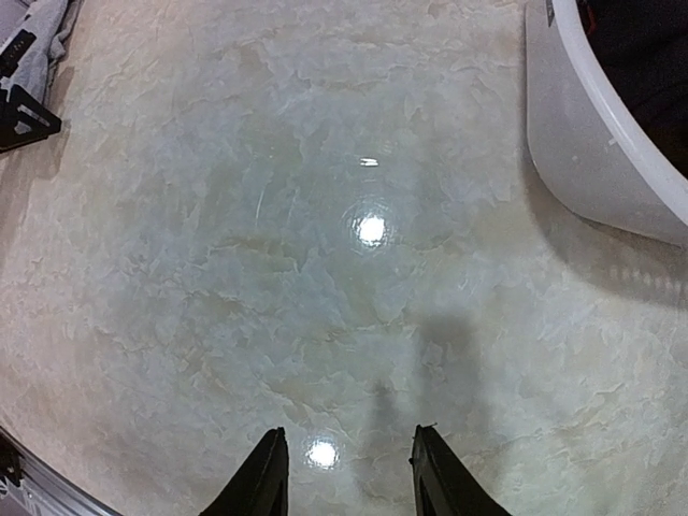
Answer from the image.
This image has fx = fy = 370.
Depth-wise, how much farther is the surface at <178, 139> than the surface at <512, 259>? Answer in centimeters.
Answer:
approximately 4.9 centimetres
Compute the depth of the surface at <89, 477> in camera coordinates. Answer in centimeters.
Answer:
approximately 29.5 centimetres
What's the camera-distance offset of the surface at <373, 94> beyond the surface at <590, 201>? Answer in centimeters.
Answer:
approximately 8.1 centimetres
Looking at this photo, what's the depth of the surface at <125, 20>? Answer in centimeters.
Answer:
approximately 32.9 centimetres
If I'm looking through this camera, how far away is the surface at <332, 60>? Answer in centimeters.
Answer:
approximately 28.1 centimetres
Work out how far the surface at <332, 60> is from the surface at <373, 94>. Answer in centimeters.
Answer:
approximately 5.0 centimetres
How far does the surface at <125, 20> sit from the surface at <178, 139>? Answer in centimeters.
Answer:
approximately 22.1 centimetres
